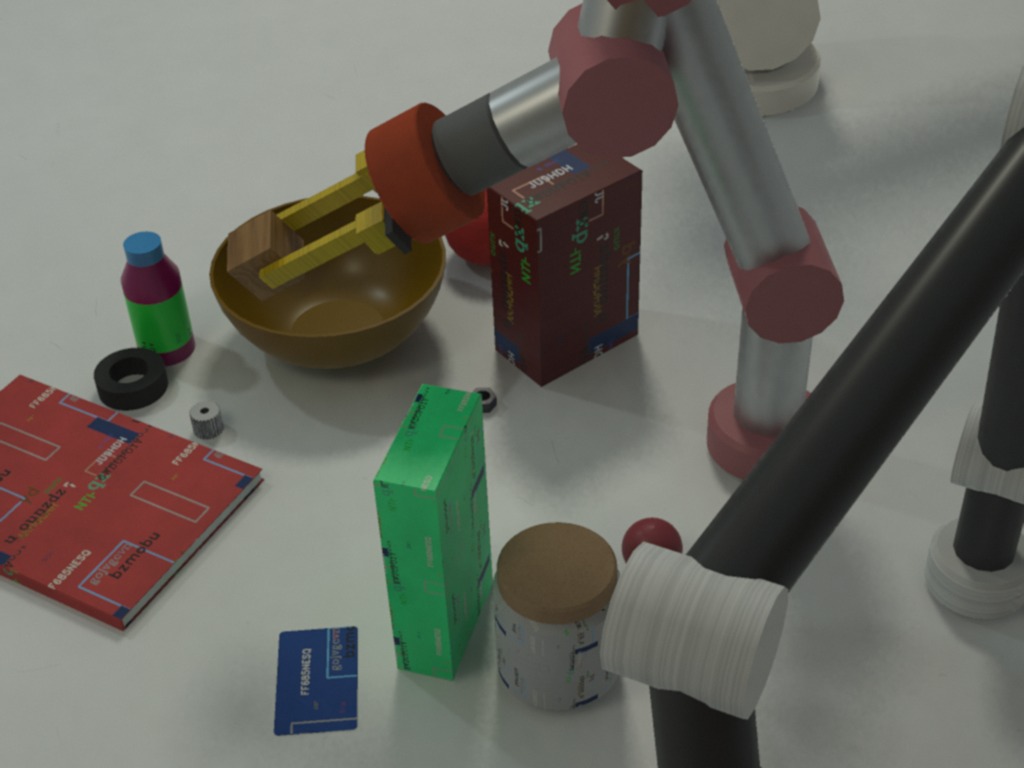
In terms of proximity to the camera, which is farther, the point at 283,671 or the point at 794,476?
the point at 283,671

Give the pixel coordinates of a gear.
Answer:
(206, 420)

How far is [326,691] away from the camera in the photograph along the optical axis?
1013 millimetres

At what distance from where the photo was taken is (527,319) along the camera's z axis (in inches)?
47.37

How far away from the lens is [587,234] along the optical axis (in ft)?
3.841

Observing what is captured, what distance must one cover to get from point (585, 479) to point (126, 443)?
1.163 feet

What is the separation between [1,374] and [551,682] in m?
0.572

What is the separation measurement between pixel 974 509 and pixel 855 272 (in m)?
0.378

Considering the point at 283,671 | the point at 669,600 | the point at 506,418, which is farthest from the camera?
the point at 506,418

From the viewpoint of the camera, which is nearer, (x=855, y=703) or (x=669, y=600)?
(x=669, y=600)

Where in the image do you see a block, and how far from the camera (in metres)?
[261, 252], 0.987 metres

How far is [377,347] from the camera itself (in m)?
1.207

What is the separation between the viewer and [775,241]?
3.331 feet

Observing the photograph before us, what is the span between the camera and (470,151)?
0.927 metres

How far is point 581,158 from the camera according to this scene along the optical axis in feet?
3.894

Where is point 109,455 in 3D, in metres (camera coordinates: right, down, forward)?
(-0.308, 0.055, 1.174)

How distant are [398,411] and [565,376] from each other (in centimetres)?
13.9

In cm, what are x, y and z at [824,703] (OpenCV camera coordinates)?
(20.2, 20.7, 99.3)

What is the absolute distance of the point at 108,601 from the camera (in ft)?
3.487
